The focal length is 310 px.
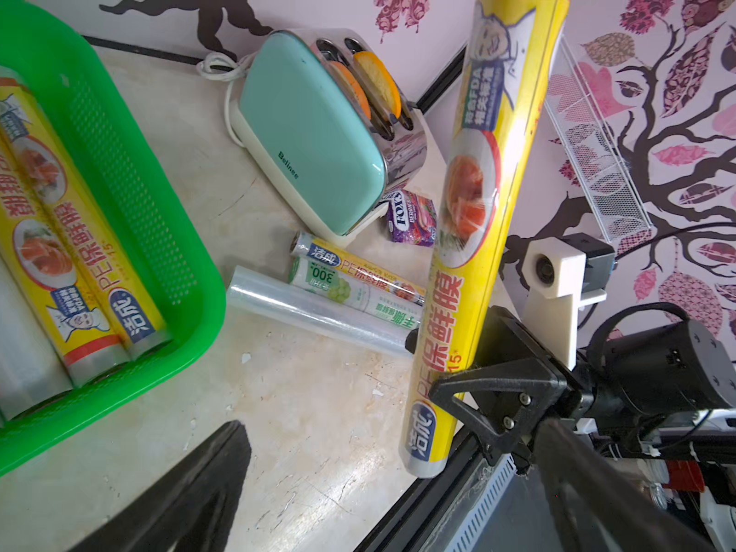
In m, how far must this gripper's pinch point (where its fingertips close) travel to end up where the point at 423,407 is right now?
0.123

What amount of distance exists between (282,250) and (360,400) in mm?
243

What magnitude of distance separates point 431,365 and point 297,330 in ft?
0.956

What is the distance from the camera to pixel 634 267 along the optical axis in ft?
2.185

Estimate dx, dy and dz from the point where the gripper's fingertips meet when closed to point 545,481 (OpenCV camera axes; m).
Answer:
(0.046, 0.010, -0.006)

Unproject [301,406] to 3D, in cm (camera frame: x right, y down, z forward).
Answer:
(-8.6, 16.1, 42.0)

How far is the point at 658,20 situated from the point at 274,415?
3.104 ft

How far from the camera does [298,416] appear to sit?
41.6cm

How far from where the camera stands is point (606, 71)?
62.2 cm

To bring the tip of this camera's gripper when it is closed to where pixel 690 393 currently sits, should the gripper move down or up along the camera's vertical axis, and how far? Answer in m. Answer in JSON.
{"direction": "down", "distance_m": 0.027}

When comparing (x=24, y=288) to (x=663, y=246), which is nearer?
(x=24, y=288)

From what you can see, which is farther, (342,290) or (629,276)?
(629,276)

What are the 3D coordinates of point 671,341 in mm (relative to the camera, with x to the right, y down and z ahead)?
(216, 44, 205)

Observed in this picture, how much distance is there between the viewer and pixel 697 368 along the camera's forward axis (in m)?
0.189

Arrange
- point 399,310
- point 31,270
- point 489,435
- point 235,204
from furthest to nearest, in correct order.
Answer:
point 399,310
point 235,204
point 31,270
point 489,435

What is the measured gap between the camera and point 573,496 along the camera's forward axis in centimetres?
7.7

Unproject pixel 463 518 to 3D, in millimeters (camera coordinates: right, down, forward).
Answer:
(155, 362, 494)

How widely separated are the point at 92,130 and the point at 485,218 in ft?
1.355

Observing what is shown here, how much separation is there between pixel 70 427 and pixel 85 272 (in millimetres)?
145

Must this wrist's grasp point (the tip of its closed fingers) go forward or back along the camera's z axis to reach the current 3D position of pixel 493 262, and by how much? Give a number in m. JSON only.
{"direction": "forward", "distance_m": 0.070}

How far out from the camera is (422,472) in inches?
8.90

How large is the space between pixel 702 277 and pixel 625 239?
14.9cm

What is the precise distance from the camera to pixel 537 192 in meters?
0.779

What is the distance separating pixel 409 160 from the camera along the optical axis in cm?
46.1

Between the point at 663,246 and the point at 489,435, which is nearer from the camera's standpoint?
the point at 489,435

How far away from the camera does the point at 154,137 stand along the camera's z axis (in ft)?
1.416

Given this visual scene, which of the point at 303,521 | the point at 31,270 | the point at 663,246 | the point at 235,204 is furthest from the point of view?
the point at 663,246
